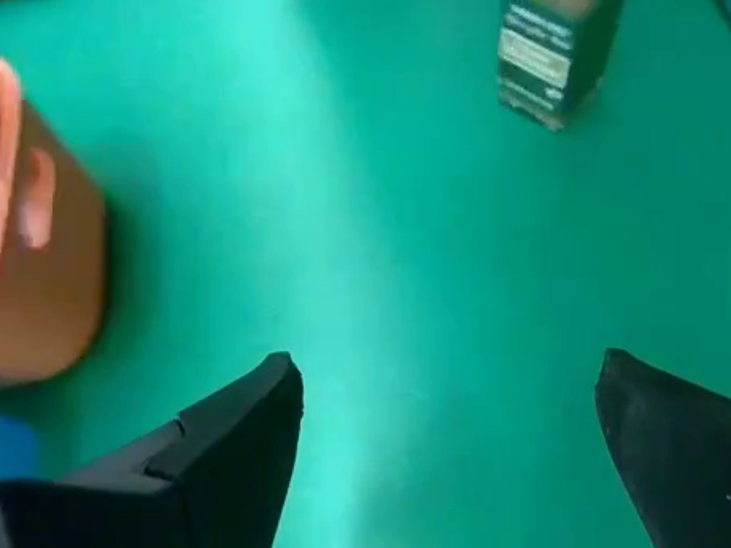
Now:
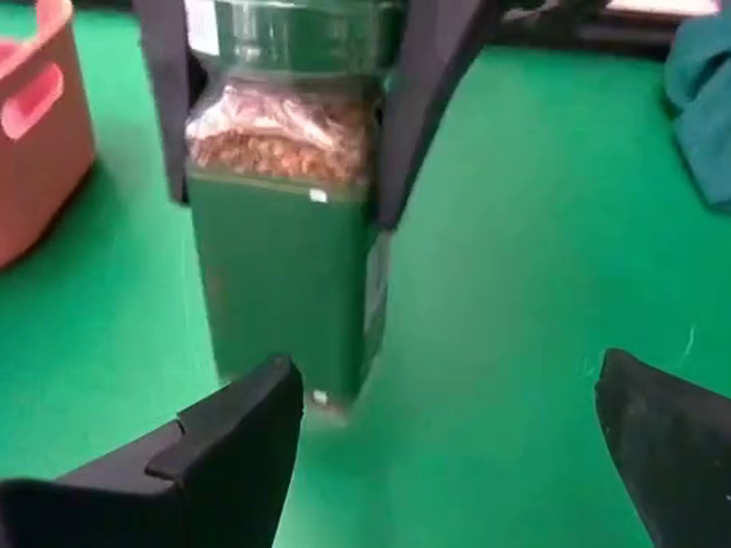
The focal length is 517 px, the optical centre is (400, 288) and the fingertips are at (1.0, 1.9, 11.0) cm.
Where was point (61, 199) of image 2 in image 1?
[101, 263]
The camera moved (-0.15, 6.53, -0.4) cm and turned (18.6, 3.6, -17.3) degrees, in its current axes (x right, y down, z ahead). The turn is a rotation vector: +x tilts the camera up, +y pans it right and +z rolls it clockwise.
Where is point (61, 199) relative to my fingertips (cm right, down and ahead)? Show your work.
Same point in image 1: (101, 263)
Lens distortion: small
With the camera's turn undone = (101, 263) rotated by (-18.6, -3.6, 17.3) degrees = (50, 335)
Disparity in y = 335 − 199 = 136 px
Pixels from centre = 335 − 288 = 47 px
Depth = (focal length × move down − pixels from centre × move ahead) / disparity = (517 × 6.53 − 47 × (-0.4)) / 136 = (3376.01 − (-18.8)) / 136 = 3394.81 / 136 = 25.0 cm
Right of the camera ≈ -16.6 cm
Down from the camera ≈ -4.4 cm
From the fingertips = (right, down, depth) − fingertips = (-16.6, -4.4, 25.0) − (1.0, 1.9, 11.0) = (-17.6, -6.3, 14.0) cm
If I closed now, would that point be between the fingertips? no
